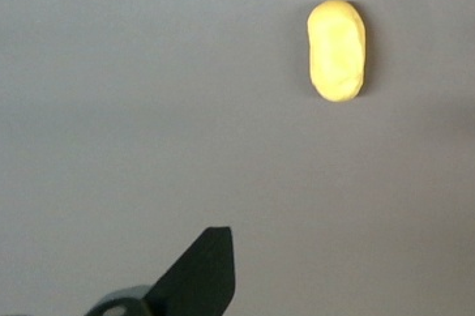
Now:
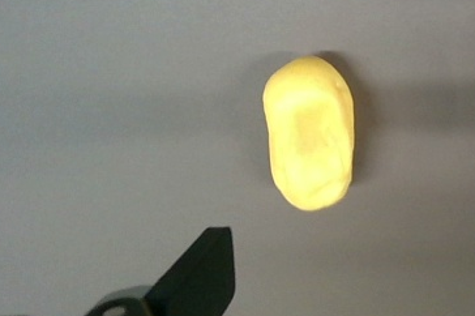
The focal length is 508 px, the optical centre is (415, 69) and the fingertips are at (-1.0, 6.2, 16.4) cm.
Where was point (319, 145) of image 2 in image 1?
[342, 52]
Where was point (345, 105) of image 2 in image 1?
[360, 29]
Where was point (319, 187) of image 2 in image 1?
[341, 81]
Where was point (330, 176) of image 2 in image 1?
[349, 74]
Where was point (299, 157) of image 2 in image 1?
[329, 59]
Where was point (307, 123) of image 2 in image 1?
[336, 37]
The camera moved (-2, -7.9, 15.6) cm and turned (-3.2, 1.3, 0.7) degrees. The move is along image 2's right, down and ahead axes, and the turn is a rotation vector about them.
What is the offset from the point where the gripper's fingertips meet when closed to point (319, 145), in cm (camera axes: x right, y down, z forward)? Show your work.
In image 1: (342, 52)
Lens distortion: small
Without the rotation = (342, 52) rotated by (3.2, -1.3, -0.7) degrees = (330, 24)
Shift in y = 24 - 145 = -121 px
Pixels from centre = 24 - 69 = -45 px
Depth = (focal length * move down - pixels from centre * move ahead) / shift = (508 * (-7.9) - (-45) * 15.6) / (-121) = (-4013.2 - (-702)) / (-121) = -3311.2 / (-121) = 27.4 cm
Right of the camera = (x - centre x) * depth / focal length = (319 - 415) * 27.4 / 508 = -5.2 cm
Down from the camera = (y - centre y) * depth / focal length = (145 - 69) * 27.4 / 508 = 4.1 cm
From the fingertips = (right, down, depth) - fingertips = (-5.2, 4.1, 27.4) - (-1.0, 6.2, 16.4) = (-4.2, -2.1, 11.0) cm
Between the fingers? no
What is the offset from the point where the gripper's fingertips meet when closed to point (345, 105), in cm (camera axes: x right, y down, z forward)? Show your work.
In image 1: (360, 29)
Lens distortion: small
Without the rotation = (360, 29) rotated by (3.2, -1.3, -0.7) degrees = (347, 1)
Shift in y = 1 - 105 = -104 px
Pixels from centre = 1 - 69 = -68 px
Depth = (focal length * move down - pixels from centre * move ahead) / shift = (508 * (-7.9) - (-68) * 15.6) / (-104) = (-4013.2 - (-1060.8)) / (-104) = -2952.4 / (-104) = 28.4 cm
Right of the camera = (x - centre x) * depth / focal length = (345 - 415) * 28.4 / 508 = -3.9 cm
Down from the camera = (y - centre y) * depth / focal length = (105 - 69) * 28.4 / 508 = 2.0 cm
From the fingertips = (right, down, depth) - fingertips = (-3.9, 2.0, 28.4) - (-1.0, 6.2, 16.4) = (-2.9, -4.2, 12.0) cm
Between the fingers? no
